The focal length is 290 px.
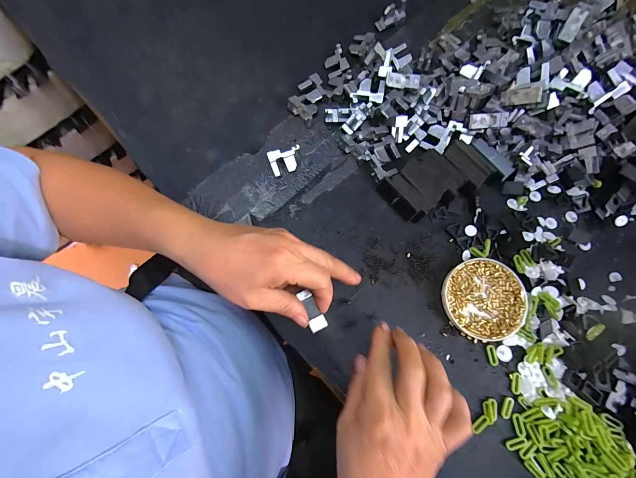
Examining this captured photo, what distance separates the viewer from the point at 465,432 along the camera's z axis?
0.214 metres

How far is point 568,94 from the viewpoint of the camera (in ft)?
1.001

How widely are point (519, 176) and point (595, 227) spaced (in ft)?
0.321

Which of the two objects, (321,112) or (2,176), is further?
(321,112)

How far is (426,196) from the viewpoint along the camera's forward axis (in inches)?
11.84

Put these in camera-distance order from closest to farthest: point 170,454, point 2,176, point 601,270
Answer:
point 170,454 → point 2,176 → point 601,270

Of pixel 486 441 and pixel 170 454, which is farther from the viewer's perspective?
pixel 486 441

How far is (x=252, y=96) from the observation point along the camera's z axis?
0.342 meters

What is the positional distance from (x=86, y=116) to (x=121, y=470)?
795 mm

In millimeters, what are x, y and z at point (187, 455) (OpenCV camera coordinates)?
(-90, 149, 202)

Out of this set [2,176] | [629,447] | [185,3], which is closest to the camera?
[2,176]

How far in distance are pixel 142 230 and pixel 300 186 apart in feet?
0.521

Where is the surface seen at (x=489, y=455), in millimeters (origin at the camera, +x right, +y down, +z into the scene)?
(154, 194, 265)

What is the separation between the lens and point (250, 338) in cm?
33.5

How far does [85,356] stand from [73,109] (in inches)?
27.84

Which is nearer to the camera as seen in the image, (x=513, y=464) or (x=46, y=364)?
(x=46, y=364)

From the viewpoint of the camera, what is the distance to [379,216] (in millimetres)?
314

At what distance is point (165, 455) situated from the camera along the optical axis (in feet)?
0.628

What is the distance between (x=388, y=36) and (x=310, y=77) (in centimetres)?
12.5

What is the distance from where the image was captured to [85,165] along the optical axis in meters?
0.268

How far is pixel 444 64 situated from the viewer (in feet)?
1.134

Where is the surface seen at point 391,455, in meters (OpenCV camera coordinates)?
(0.050, 0.146, 0.198)

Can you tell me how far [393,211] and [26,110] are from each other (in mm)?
762
